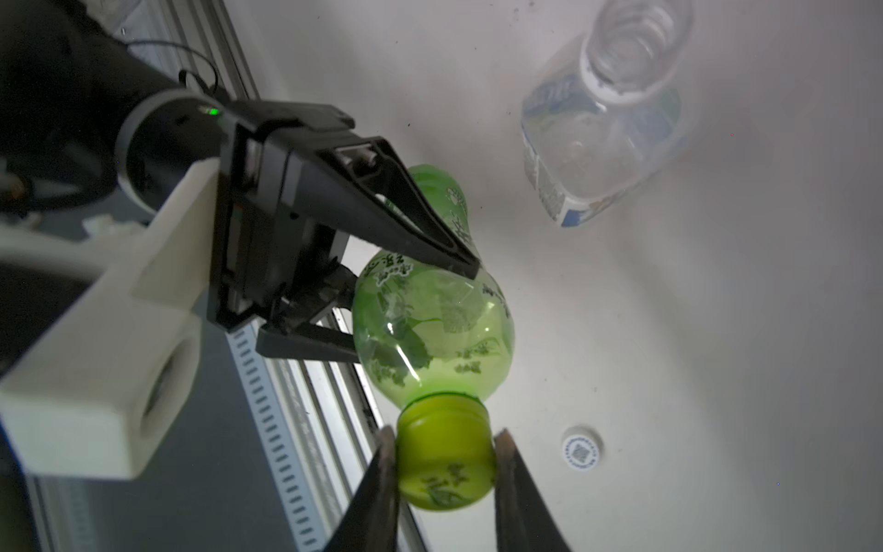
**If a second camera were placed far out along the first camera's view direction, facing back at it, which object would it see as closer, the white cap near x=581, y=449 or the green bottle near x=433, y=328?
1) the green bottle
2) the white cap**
2) the white cap

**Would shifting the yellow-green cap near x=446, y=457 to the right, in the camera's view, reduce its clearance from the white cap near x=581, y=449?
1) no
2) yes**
2) yes

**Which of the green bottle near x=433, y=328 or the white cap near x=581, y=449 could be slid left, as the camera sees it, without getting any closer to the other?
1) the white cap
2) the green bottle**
2) the green bottle

